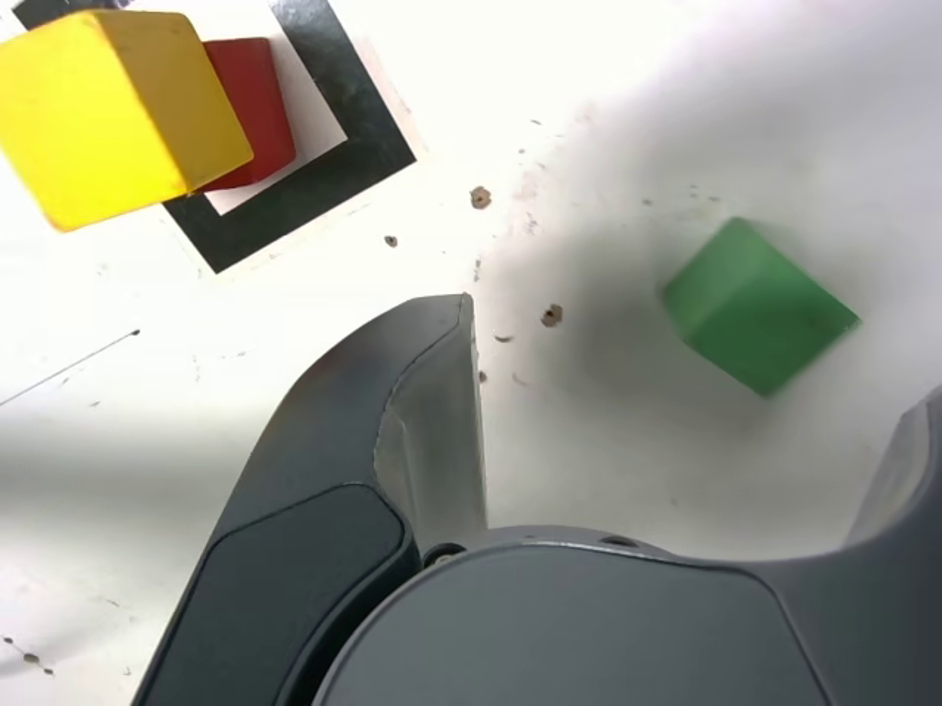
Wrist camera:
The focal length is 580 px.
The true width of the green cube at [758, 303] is 5.5 centimetres.
